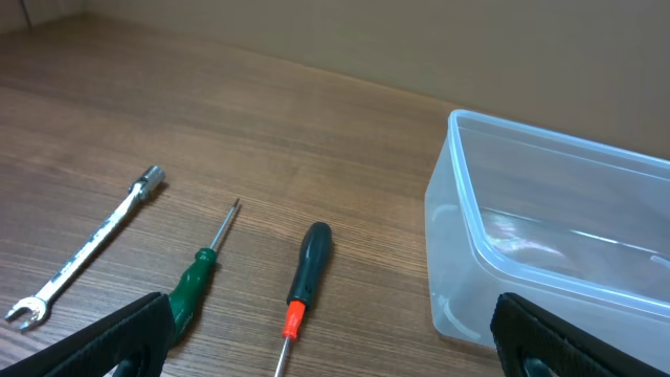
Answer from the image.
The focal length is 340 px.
distance from fingertips to the black-handled screwdriver @ (317, 241)	6.9 inches.
forward fingertip travel left to the slim steel wrench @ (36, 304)	3.2 inches.
required lateral move for the slim steel wrench	Left.
